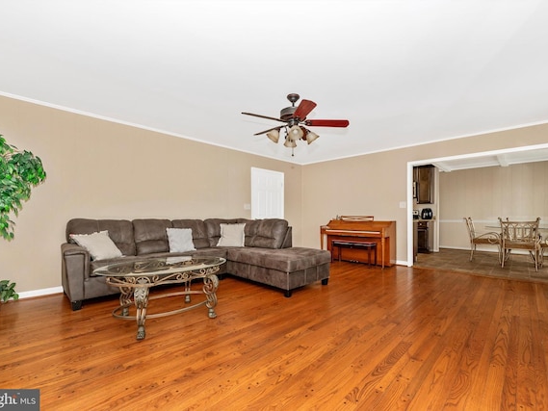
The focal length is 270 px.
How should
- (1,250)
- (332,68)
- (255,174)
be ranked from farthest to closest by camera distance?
(255,174), (1,250), (332,68)

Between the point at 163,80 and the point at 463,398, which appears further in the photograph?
the point at 163,80

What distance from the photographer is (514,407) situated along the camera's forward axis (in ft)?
4.64

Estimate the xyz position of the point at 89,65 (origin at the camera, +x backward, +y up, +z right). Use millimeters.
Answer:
(-2616, 1316, -1739)

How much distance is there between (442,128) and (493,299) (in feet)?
8.65

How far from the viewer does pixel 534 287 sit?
12.1 ft

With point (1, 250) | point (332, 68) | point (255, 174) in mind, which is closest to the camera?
point (332, 68)

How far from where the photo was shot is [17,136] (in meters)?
3.39

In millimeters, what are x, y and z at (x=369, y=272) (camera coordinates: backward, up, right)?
(-4752, -1188, 1685)

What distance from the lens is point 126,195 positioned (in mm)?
4256

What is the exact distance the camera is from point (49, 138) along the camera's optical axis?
142 inches

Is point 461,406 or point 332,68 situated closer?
point 461,406

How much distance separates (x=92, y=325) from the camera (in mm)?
2551

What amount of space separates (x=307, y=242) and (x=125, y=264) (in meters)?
5.03

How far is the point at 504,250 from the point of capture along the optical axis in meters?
5.10

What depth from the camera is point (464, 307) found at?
2.94 m

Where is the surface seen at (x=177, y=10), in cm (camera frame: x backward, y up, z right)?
(-188, 133, -65)

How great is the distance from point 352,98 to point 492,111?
6.63 feet

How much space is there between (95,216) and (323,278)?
336 cm

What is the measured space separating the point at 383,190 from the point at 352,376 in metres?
4.59

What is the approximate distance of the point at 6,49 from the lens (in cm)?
243

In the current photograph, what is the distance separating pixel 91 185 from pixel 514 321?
524 cm

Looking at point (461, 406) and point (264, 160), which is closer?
point (461, 406)
